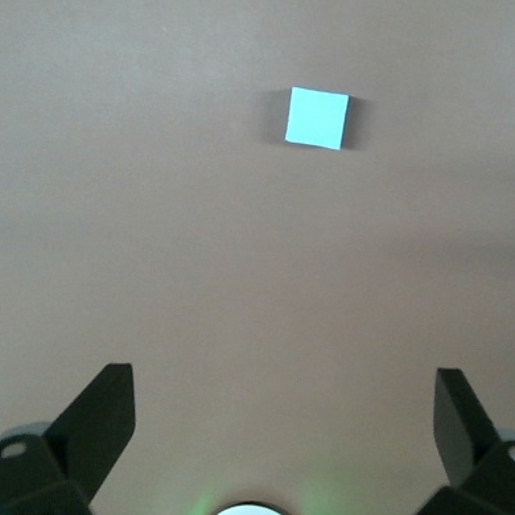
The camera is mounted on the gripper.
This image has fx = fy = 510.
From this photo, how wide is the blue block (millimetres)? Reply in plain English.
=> The width across the blue block works out to 58 millimeters.
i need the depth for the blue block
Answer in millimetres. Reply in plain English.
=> The camera's distance to the blue block comes out to 550 millimeters.
